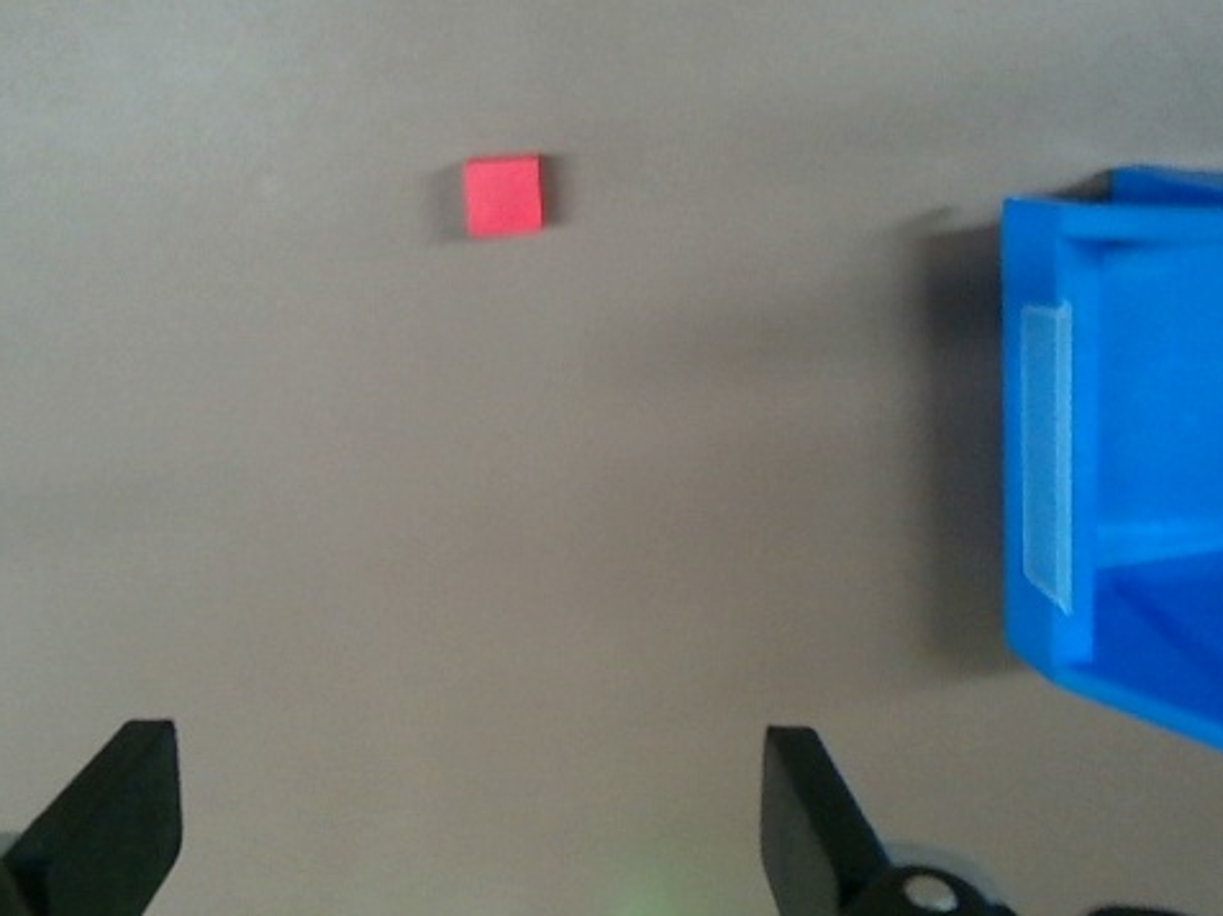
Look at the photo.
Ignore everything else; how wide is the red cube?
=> ~3.7 centimetres.
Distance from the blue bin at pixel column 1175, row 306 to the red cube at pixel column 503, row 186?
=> ~35.5 centimetres.
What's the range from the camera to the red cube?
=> ~47.7 centimetres.
